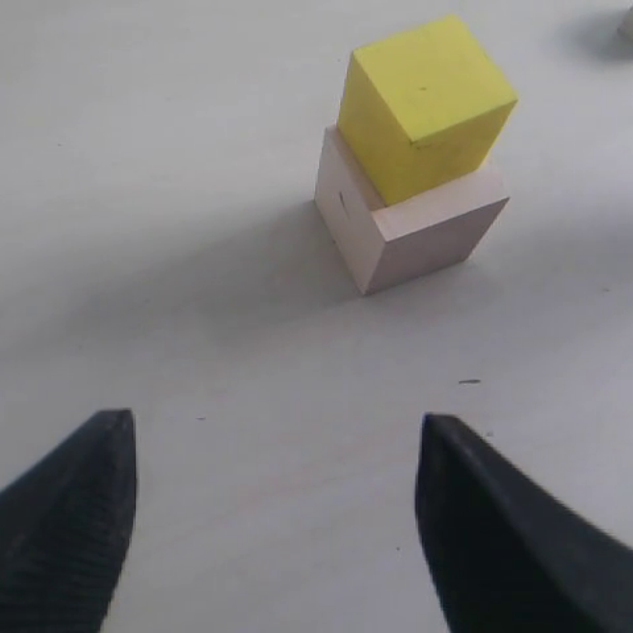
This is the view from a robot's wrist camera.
Prompt: Do you know how wide the bright yellow cube @ (427, 102) is?
Response: My estimate is 8.6 cm.

Prompt: Range to the small wooden cube @ (413, 238)?
Response: Estimated at 35.6 cm.

Prompt: From this vantage point, how far off is the bright yellow cube @ (427, 102)?
Response: It's roughly 30.7 cm from the lens.

